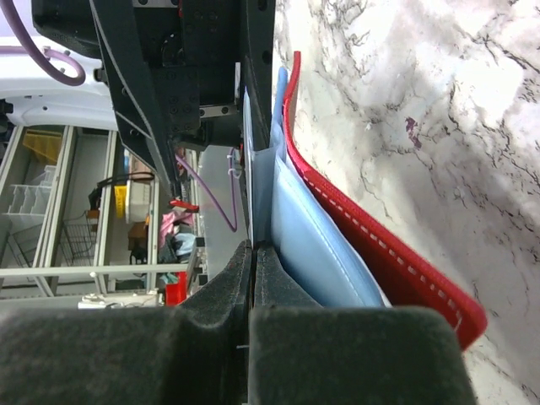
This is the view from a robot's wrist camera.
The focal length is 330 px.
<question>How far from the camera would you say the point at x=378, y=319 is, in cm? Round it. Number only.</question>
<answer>3</answer>
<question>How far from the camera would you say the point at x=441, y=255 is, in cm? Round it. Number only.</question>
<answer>20</answer>
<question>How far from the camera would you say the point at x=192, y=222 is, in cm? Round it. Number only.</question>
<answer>240</answer>
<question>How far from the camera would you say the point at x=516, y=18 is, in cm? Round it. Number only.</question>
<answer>16</answer>
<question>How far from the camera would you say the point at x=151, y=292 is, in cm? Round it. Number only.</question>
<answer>116</answer>
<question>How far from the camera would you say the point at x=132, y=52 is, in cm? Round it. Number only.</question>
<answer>19</answer>
